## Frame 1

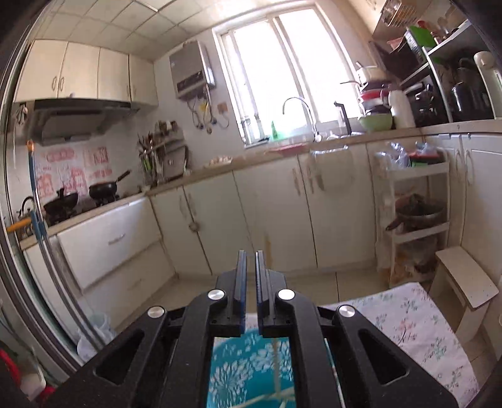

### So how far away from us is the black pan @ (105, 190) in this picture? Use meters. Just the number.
1.14

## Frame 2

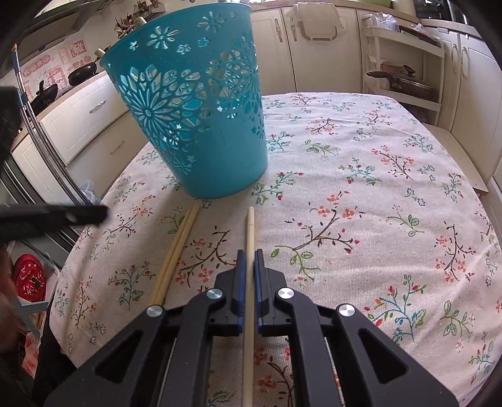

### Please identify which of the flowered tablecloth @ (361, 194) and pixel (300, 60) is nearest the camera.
flowered tablecloth @ (361, 194)

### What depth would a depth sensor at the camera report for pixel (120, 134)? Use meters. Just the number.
1.02

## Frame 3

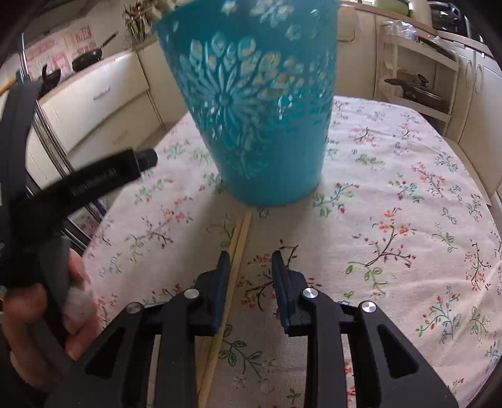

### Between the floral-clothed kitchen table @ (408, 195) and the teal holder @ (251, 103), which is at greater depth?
floral-clothed kitchen table

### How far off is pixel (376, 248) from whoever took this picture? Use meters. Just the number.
0.12

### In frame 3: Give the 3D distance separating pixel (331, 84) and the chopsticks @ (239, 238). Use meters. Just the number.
0.13

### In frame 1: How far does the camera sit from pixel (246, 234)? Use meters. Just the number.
1.16

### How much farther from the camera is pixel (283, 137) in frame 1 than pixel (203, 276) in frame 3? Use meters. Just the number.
1.38

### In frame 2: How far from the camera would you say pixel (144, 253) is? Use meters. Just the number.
0.15

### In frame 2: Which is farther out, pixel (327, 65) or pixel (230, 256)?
pixel (327, 65)

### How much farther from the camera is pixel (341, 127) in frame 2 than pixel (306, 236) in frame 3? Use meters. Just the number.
0.08

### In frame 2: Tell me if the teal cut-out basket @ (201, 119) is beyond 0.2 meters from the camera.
nope

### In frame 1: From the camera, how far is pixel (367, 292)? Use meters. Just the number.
0.80

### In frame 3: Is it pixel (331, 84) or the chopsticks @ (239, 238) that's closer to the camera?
pixel (331, 84)

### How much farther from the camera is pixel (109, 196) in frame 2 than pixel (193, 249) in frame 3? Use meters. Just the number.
0.08

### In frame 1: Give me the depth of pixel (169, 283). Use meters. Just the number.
1.37

